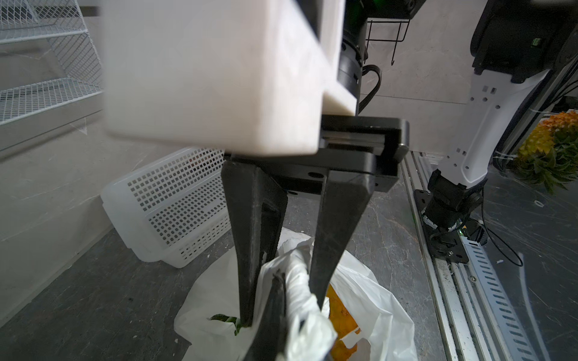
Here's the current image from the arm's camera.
The depth of the spot at (59, 236) is 41.2 cm.
Ranking the spot at (55, 67) and the spot at (258, 309) by depth, the farther comes out as the spot at (55, 67).
The photo places the spot at (287, 316) at a depth of 7.1 cm.
Relative to the camera, the spot at (516, 326) sits at a depth of 34.1 cm.
